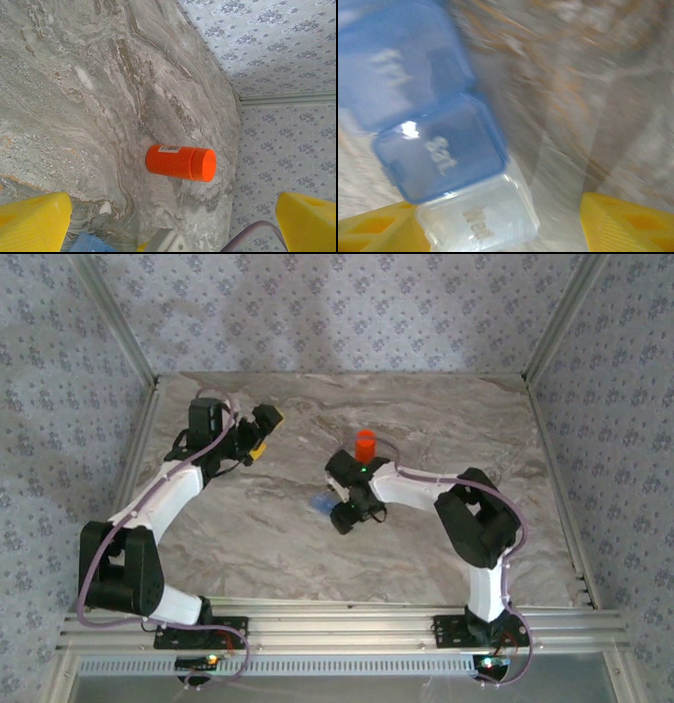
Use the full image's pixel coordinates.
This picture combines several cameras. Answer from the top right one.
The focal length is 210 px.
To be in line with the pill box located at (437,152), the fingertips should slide 2.5 centimeters to the left.
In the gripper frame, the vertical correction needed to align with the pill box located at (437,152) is 3.3 centimeters up.
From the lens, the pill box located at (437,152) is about 7.1 centimeters away.
